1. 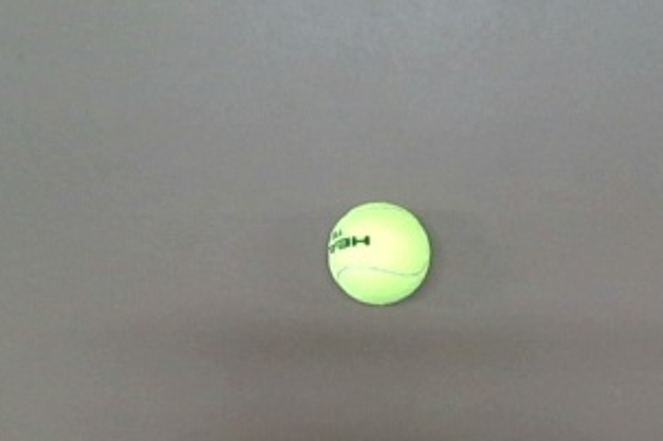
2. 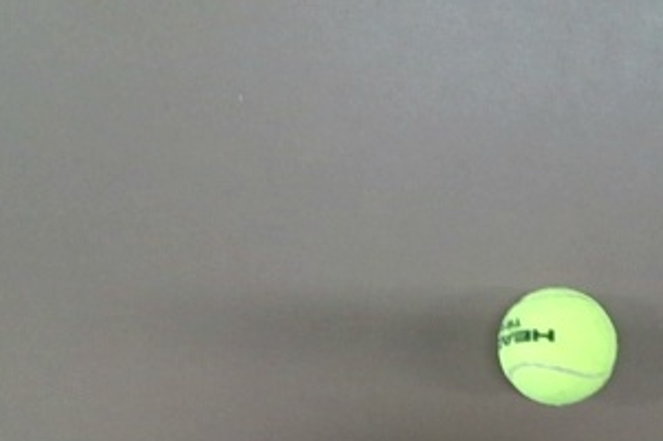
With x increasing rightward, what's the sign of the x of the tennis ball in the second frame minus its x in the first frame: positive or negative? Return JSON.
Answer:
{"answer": "positive"}
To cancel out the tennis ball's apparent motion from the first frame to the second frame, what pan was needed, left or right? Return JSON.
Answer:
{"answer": "right"}
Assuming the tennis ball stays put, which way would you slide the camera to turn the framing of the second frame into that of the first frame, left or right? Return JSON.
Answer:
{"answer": "right"}
